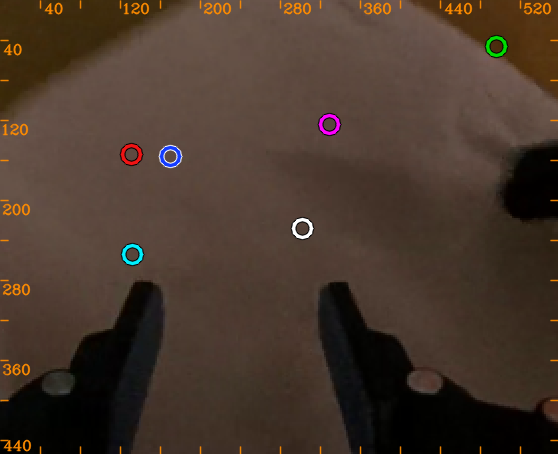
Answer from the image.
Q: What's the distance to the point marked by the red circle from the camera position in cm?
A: 16.6 cm.
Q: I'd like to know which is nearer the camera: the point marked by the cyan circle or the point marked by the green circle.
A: The point marked by the cyan circle.
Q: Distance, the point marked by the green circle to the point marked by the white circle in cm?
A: 12.3 cm.
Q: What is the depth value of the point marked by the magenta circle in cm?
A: 16.8 cm.
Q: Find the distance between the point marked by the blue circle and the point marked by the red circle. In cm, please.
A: 1.6 cm.
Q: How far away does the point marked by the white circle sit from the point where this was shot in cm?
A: 15.4 cm.
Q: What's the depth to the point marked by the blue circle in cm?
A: 16.5 cm.
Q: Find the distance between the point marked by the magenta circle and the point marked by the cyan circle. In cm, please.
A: 8.4 cm.
